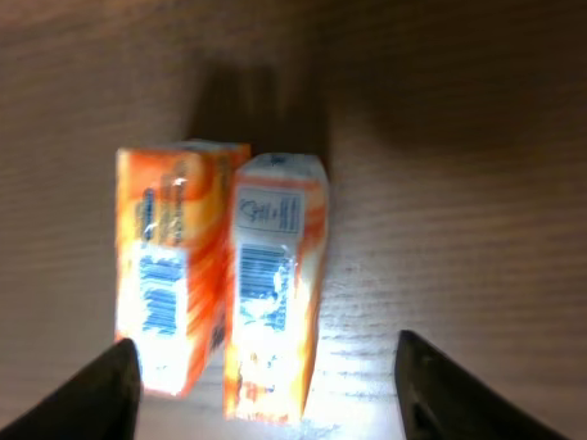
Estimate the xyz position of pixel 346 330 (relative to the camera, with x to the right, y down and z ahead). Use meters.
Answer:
(0.021, 0.045, 0.173)

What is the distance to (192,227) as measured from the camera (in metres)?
0.113

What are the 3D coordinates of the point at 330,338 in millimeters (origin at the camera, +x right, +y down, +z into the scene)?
(15, 49, 174)

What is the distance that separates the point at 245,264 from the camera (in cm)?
11.1

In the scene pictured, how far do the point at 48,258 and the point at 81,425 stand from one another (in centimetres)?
14.0

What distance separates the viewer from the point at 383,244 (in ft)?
0.535

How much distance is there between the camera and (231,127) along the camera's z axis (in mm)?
158

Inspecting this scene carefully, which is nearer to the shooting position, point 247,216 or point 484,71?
point 247,216

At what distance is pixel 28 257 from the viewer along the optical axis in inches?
7.07

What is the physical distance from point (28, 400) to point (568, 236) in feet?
0.820

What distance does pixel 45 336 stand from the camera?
0.618ft

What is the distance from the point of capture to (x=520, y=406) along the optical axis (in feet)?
0.565

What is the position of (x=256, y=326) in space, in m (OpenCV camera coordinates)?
(-0.010, 0.029, 0.115)

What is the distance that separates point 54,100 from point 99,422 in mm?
141

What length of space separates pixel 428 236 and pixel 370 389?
0.070 metres

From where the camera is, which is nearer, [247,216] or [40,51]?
[247,216]

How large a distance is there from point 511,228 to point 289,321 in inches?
3.70

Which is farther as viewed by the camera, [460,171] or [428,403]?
[460,171]

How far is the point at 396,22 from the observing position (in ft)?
0.475

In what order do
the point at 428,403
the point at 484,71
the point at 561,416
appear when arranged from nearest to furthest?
the point at 428,403
the point at 484,71
the point at 561,416

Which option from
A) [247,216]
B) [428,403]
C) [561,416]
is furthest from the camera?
[561,416]

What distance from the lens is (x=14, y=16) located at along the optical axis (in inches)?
6.12

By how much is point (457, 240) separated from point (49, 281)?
0.175m
